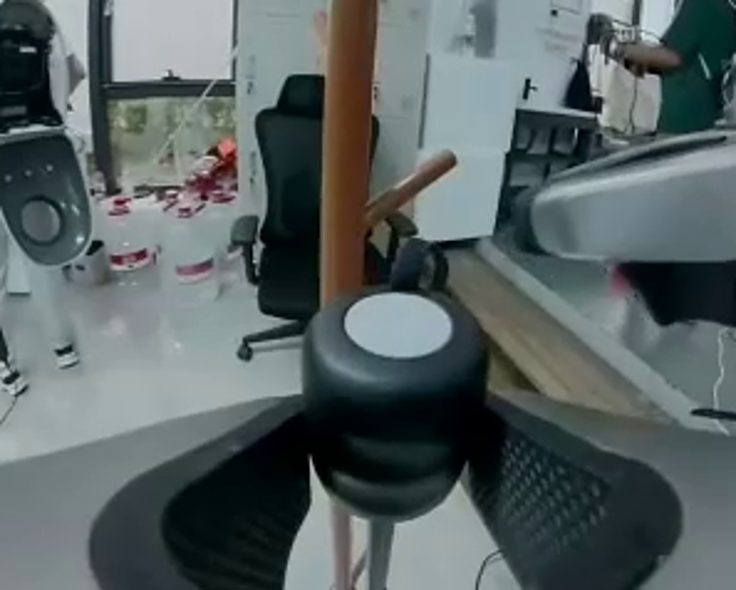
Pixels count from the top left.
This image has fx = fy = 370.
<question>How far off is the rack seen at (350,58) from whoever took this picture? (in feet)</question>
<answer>around 0.7 ft</answer>
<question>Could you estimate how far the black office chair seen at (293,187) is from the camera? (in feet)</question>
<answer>around 5.1 ft</answer>
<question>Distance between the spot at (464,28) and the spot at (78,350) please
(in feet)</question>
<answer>around 8.7 ft</answer>
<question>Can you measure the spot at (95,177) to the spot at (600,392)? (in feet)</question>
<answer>around 10.4 ft</answer>
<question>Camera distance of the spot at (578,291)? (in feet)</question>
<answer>around 5.2 ft</answer>
